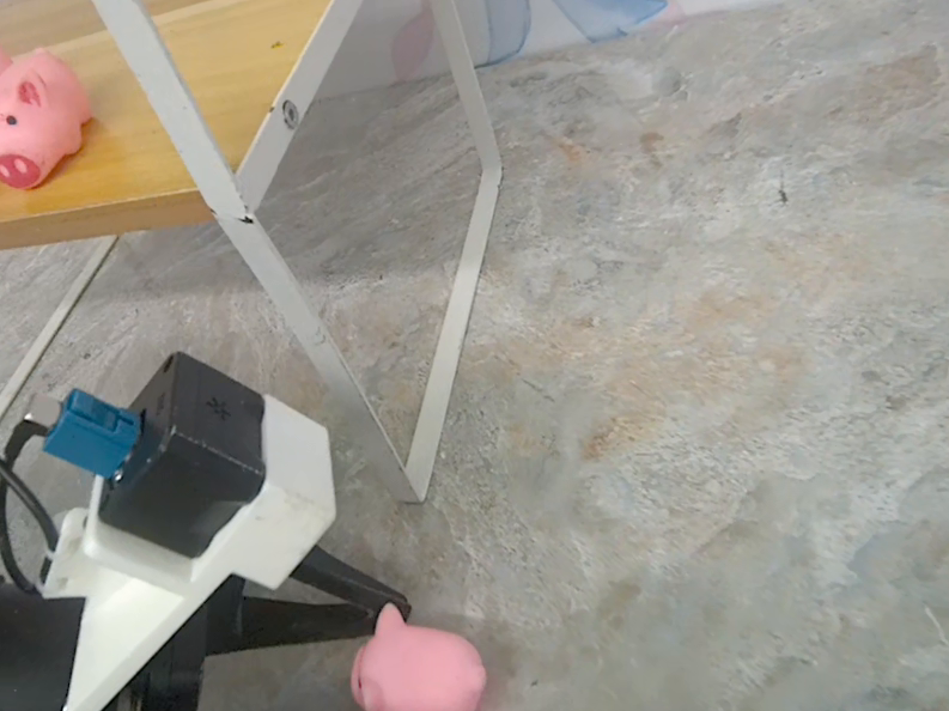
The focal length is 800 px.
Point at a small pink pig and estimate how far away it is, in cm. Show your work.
Location: (420, 676)
Edges: (357, 653), (477, 708)
Span in pixels = √((477 − 357)² + (708 − 653)²) = 132 px
Physical span ≈ 4.1 cm
Distance from the camera = focal length × physical span ÷ span in pixels = 800 × 4.1 ÷ 132 = 24.8 cm
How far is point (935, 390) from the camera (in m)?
0.282
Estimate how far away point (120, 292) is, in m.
0.522
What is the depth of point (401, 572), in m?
0.313
